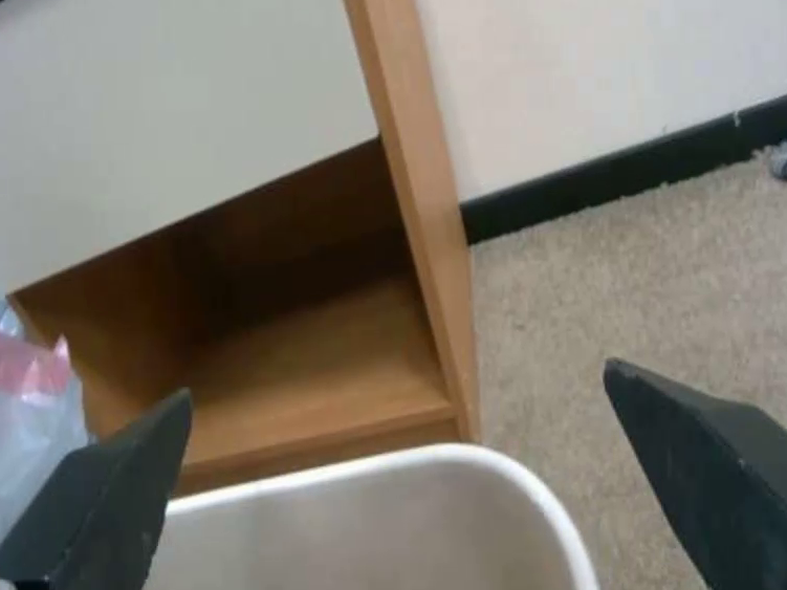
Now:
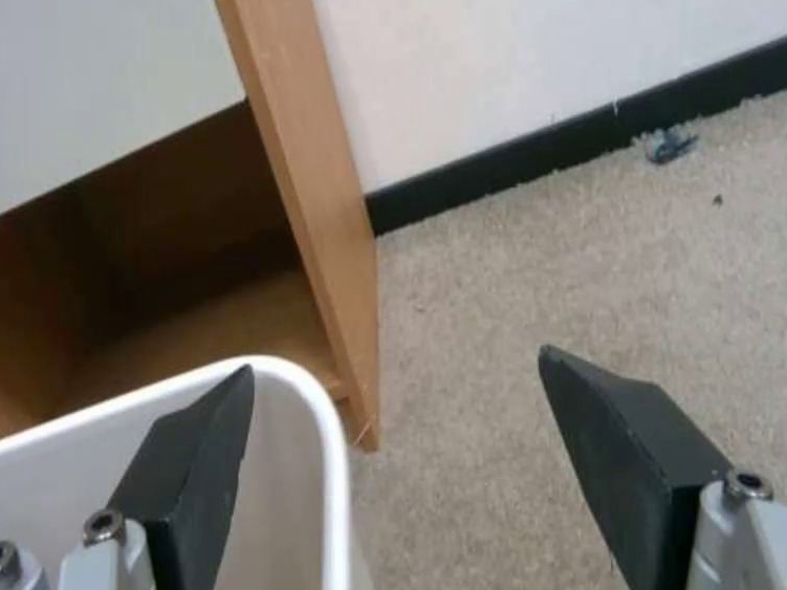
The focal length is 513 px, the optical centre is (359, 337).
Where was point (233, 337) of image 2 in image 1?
[334, 346]
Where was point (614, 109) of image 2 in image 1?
[735, 120]
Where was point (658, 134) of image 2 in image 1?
[785, 148]
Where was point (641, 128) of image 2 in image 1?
[765, 140]
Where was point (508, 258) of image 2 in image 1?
[614, 278]
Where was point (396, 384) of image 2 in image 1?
[497, 403]
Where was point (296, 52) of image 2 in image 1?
[410, 72]
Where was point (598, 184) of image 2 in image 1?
[714, 202]
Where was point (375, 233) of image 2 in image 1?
[469, 242]
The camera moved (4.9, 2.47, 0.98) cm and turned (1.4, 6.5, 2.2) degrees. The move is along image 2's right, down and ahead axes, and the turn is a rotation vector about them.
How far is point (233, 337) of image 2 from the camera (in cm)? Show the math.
Match in image 1: (334, 346)
Lens distortion: small
With the camera's turn undone = (334, 346) rotated by (-1.4, -6.5, -2.2) degrees = (276, 361)
Disparity in x = 276 − 233 = 43 px
Pixels from centre = 276 − 359 = -83 px
Depth = (focal length × move right − pixels from centre × move ahead) ÷ disparity = (513 × 4.9 − (-83) × 0.98) ÷ 43 = (2513.7 − (-81.34)) ÷ 43 = 2595.04 ÷ 43 = 60.3 cm
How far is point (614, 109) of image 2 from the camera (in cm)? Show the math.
Match in image 1: (735, 120)
Lens distortion: small, but non-square pixels can throw off triangulation
Estimated depth ≈ 69.1 cm
